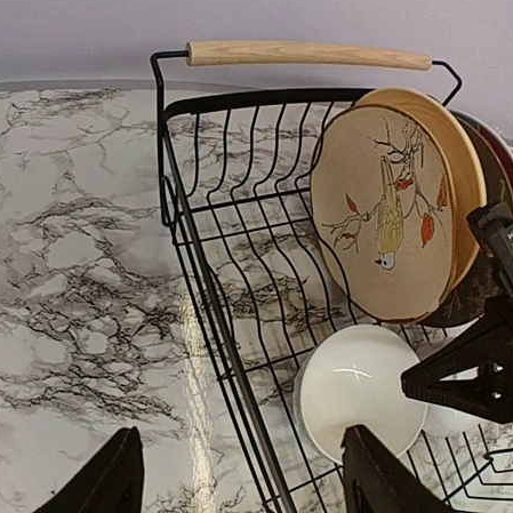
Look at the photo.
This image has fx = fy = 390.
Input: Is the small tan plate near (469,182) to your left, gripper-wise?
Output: No
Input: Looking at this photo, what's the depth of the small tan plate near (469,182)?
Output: 24.4 cm
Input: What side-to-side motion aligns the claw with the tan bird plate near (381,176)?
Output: 12.2 cm right
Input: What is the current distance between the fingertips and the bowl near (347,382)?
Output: 24.5 cm
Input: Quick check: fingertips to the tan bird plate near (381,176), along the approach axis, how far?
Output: 25.4 cm
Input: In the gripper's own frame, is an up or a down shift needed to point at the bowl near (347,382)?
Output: Down
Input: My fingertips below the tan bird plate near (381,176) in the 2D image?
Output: Yes
